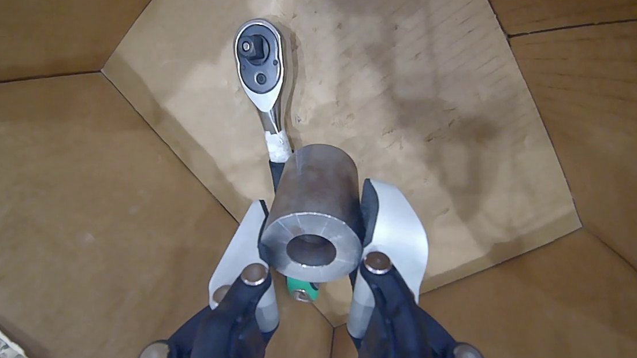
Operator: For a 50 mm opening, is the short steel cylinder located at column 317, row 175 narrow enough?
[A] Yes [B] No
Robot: [A]
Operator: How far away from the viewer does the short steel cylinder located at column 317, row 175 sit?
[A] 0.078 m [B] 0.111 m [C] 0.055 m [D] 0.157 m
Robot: [B]
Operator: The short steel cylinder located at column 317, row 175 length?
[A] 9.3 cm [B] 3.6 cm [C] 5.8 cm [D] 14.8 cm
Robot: [C]
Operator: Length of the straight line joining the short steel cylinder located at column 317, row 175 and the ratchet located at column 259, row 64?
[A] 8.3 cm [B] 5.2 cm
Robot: [A]
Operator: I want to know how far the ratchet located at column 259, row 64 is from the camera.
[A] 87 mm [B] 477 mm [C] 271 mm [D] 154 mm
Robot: [D]
